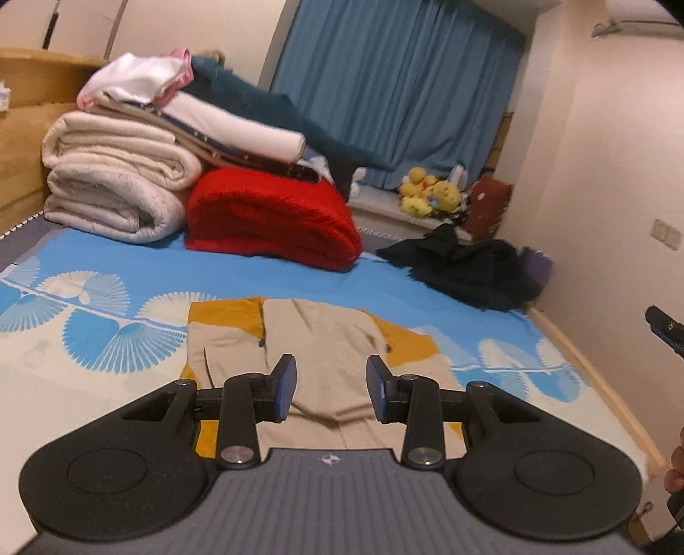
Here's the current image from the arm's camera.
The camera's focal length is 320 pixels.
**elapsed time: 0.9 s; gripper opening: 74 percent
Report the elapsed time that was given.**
0.9 s

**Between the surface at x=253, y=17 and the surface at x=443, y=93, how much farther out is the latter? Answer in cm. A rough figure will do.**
Approximately 92 cm.

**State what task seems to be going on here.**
A gripper seems to be folding or handling a piece of clothing laid out on a bed.

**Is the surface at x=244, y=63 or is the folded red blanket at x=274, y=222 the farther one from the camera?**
The farther one is the surface at x=244, y=63.

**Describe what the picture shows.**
A black two-fingered gripper faces a beige and yellow garment on a bed with a blue and white patterned sheet, with piled bedding, a dark heap of fabric, yellow plush toys and a blue curtain behind.

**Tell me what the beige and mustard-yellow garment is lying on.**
the bed

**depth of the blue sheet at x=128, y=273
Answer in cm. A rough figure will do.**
Depth: 74 cm.

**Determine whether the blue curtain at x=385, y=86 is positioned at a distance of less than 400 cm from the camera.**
Yes

